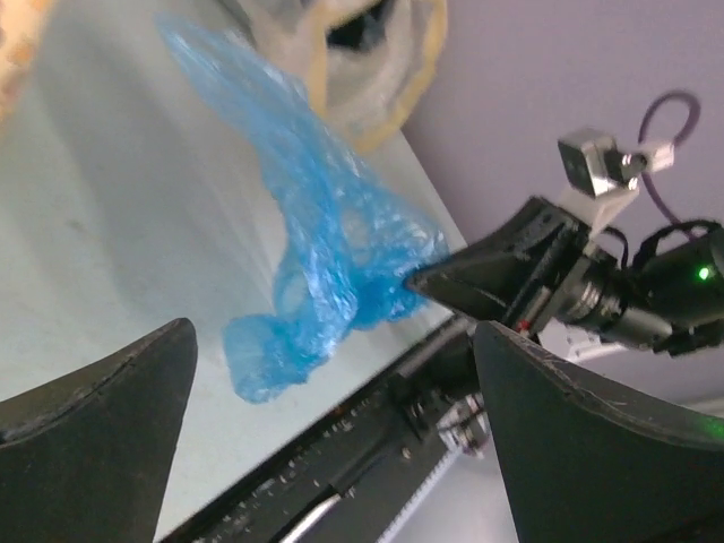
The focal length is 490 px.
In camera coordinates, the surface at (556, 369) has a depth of 10.3 cm.
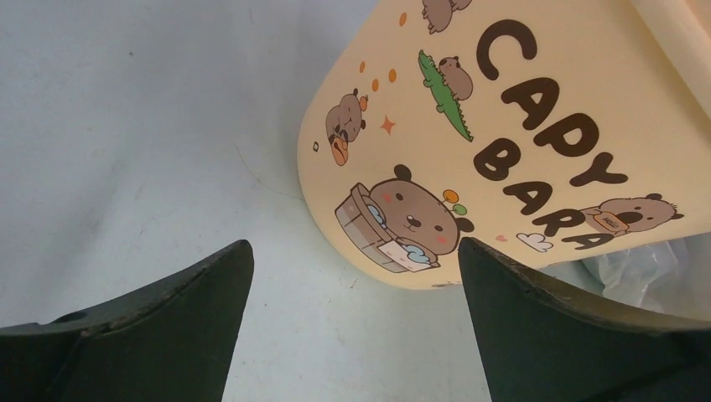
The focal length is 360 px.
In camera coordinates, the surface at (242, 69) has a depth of 30.4 cm.
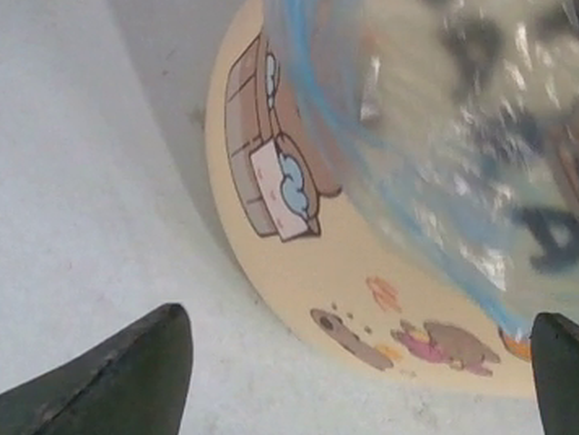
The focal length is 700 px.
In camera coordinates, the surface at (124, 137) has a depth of 28.4 cm.
